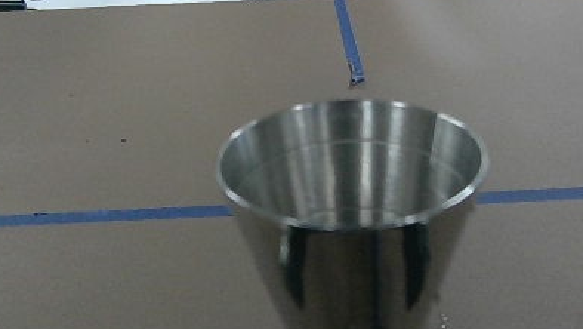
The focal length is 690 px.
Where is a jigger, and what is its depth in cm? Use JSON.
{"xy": [348, 191], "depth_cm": 14.8}
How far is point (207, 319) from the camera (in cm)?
25.8
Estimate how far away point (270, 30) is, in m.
0.601
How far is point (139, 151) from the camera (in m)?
0.393
